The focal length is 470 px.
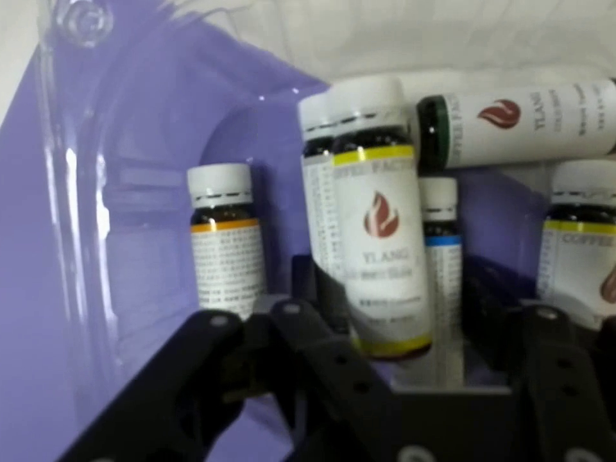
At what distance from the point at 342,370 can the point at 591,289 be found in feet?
0.33

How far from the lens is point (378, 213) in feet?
0.45

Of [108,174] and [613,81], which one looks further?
[108,174]

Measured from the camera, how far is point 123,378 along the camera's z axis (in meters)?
0.19

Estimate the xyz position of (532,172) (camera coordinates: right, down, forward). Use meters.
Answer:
(0.080, -0.021, 0.169)

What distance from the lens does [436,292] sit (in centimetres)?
15.2

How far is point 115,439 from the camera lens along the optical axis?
80 mm

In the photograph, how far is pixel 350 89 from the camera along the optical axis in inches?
5.46

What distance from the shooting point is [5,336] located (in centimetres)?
19.4

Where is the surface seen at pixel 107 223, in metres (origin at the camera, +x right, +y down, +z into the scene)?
(-0.080, -0.003, 0.186)

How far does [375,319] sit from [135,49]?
13.5cm

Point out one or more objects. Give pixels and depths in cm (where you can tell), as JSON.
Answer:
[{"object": "yellow-banded bottle", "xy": [382, 250], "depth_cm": 13.6}, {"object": "blue-banded bottle", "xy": [444, 276], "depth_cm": 15.2}, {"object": "crosswise bottle", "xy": [530, 124], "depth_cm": 14.7}, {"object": "orange-banded bottle", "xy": [228, 256], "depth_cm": 16.0}, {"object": "partly covered bottle", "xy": [318, 187], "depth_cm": 15.1}, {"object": "transparent bowl", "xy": [71, 225]}]

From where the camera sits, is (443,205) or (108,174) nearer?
(443,205)

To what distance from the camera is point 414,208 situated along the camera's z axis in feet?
0.46

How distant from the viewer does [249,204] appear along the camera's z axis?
167mm

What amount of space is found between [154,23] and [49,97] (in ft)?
0.17

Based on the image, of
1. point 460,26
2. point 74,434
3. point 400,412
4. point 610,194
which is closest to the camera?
point 400,412

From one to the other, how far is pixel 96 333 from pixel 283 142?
10.8 cm
